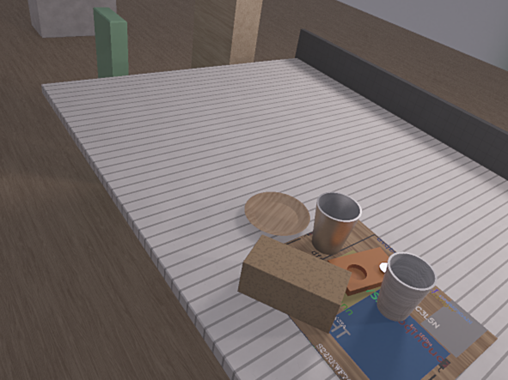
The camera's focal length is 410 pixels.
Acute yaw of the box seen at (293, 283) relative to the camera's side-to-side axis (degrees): 25°
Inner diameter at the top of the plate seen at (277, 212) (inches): 5 inches
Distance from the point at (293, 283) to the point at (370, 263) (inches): 8 inches
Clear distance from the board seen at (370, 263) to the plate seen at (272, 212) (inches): 3 inches
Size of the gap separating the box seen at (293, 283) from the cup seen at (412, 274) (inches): 2 inches
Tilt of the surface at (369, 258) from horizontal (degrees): 0°
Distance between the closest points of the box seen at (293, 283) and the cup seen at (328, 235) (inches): 3 inches
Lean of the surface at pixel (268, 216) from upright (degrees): 90°
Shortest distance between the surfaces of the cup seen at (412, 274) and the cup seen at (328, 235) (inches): 3 inches
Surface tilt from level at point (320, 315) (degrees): 90°
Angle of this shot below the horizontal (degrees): 37°
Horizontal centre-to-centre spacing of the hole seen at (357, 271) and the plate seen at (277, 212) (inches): 8 inches
